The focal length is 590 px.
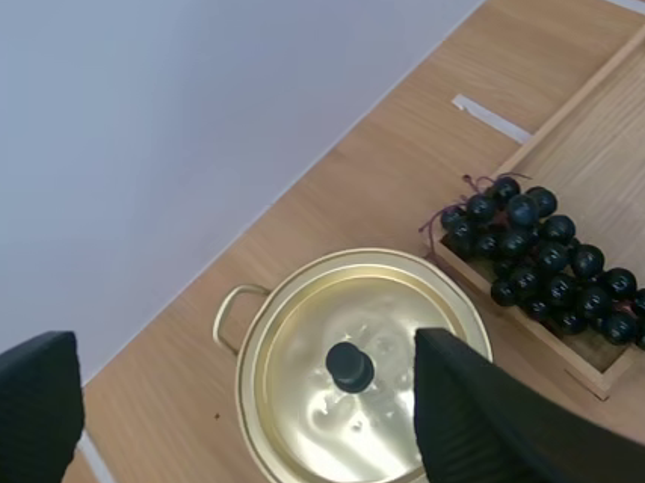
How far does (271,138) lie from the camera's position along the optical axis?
0.500 metres

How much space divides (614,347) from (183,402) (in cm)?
33.4

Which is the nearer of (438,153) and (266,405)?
(266,405)

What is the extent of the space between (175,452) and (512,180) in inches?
13.40

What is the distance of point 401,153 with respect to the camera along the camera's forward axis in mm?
533

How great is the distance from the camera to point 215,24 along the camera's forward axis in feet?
1.287

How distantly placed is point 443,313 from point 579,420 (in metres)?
0.308

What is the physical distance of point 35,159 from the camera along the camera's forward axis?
0.367 meters

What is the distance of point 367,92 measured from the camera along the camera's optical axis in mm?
548

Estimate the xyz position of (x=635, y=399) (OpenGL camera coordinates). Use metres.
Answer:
(0.203, -0.102, -0.391)

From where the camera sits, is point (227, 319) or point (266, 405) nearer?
point (266, 405)

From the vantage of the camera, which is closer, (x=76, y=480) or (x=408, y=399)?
(x=408, y=399)

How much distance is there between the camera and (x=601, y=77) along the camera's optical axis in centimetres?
47.0

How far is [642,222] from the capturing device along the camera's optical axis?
0.427m

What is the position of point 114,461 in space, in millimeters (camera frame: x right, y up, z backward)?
(-175, -184, -496)

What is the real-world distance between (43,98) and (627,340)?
0.384 meters

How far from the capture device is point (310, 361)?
0.397 meters

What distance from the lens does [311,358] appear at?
39.8 centimetres

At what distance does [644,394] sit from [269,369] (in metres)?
0.247

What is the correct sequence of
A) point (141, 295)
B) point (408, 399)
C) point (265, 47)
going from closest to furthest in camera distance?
1. point (408, 399)
2. point (265, 47)
3. point (141, 295)

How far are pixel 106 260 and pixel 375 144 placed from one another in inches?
10.19

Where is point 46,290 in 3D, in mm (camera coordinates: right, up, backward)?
(-209, -37, -440)

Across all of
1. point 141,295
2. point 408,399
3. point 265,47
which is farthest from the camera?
point 141,295
